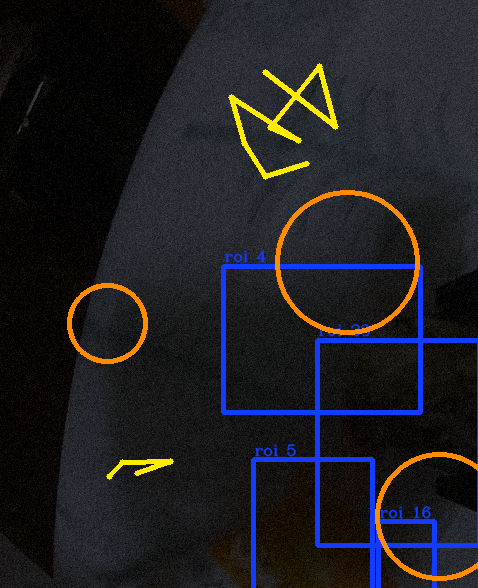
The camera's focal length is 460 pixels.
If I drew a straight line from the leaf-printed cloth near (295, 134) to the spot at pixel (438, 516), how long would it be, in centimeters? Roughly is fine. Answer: Around 14 cm.
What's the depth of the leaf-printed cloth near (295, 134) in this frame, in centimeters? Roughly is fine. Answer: That's 15 cm.
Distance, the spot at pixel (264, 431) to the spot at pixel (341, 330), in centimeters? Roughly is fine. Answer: I get 4 cm.
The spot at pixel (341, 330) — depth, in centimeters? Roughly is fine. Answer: 14 cm or so.
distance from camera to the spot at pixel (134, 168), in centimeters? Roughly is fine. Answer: 18 cm, roughly.
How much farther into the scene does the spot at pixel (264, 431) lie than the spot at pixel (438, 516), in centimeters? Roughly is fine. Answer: That's about 3 cm.
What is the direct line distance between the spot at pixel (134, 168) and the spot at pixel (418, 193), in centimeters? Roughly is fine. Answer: It comes to 11 cm.
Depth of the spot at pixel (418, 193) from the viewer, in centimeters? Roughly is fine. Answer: Its depth is about 13 cm.
